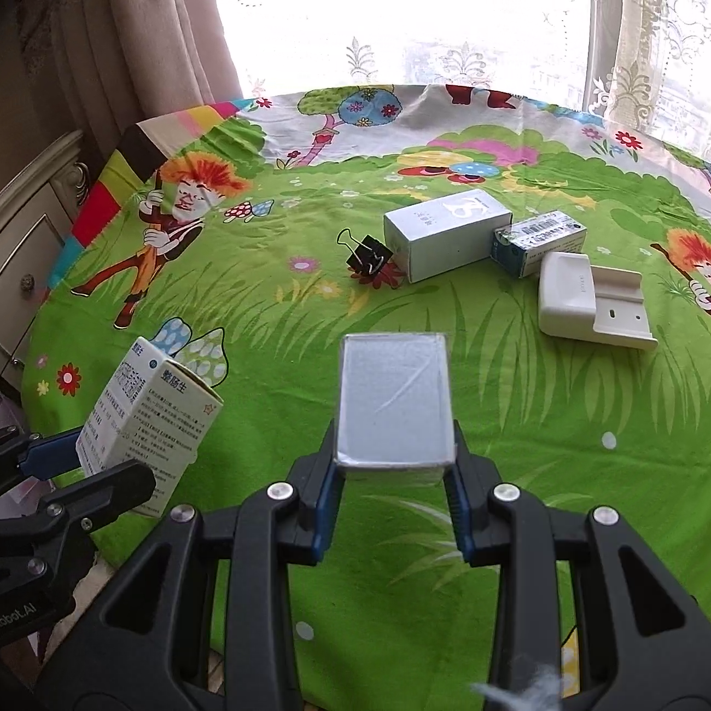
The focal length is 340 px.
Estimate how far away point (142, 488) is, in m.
0.10
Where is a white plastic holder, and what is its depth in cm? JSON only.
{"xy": [589, 307], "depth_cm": 17.0}
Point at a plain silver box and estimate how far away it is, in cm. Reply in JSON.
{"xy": [393, 402], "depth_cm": 9.5}
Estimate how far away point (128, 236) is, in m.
0.29
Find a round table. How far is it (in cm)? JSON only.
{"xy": [663, 493], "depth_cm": 12.3}
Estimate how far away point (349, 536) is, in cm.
13.5
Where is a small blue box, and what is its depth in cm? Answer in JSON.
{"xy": [541, 241], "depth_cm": 20.5}
